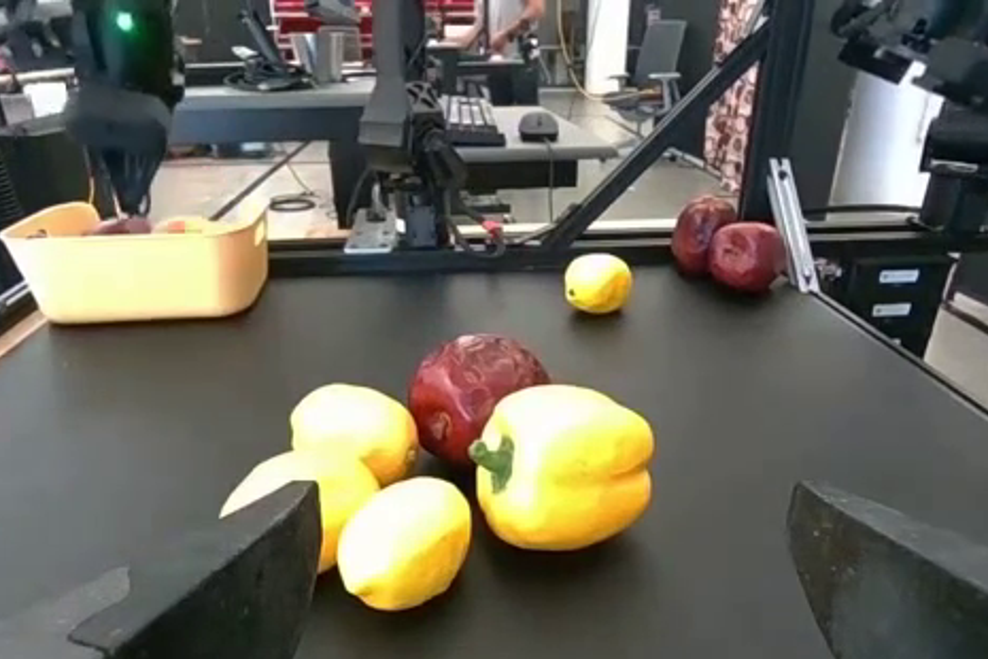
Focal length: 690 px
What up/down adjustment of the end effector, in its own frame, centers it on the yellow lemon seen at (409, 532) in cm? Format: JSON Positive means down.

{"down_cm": 9.9}

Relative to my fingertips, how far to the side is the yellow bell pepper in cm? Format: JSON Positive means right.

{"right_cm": 1.9}

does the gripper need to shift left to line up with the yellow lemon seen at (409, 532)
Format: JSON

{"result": true}

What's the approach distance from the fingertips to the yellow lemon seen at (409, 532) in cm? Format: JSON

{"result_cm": 15.4}

